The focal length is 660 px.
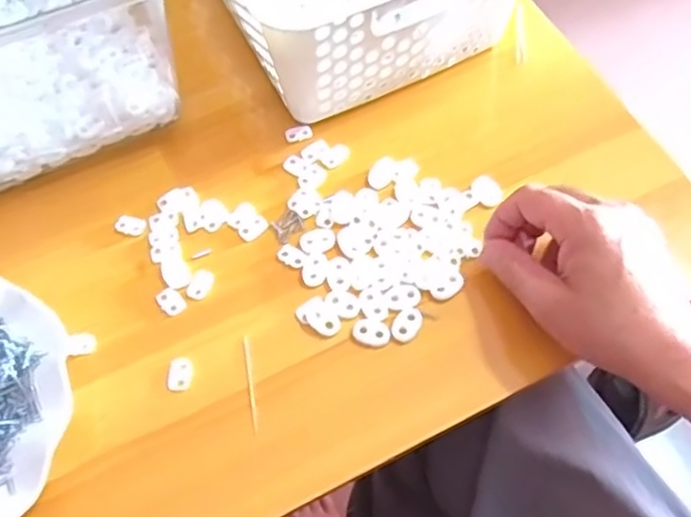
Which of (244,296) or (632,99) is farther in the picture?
(632,99)

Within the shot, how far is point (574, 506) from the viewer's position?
416 mm

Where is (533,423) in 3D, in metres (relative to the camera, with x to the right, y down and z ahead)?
(0.123, 0.108, 0.433)

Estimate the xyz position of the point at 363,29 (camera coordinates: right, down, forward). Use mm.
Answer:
(11, -140, 404)

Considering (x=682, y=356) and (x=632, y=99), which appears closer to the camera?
(x=682, y=356)

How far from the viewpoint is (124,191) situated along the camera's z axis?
0.46 metres

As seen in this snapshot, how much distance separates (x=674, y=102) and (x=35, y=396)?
1670 mm

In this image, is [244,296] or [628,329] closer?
[628,329]

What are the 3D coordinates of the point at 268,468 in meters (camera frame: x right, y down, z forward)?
(-0.043, 0.118, 0.372)

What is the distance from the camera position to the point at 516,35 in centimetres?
51.3

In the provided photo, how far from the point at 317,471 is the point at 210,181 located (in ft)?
0.69

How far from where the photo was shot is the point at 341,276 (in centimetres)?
42.2

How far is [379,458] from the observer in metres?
0.38

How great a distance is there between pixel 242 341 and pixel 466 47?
263mm

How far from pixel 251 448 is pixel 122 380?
90 millimetres

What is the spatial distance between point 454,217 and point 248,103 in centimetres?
17.7

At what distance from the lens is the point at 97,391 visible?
391mm

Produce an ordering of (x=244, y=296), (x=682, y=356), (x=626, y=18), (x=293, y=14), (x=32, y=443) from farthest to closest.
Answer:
(x=626, y=18)
(x=293, y=14)
(x=244, y=296)
(x=32, y=443)
(x=682, y=356)

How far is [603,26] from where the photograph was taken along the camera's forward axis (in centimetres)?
168.1

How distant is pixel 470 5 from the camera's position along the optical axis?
43.6 centimetres

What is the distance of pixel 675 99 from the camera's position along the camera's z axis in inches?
64.32

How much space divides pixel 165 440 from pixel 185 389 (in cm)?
3.2

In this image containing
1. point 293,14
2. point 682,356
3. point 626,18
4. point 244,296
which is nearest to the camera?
point 682,356
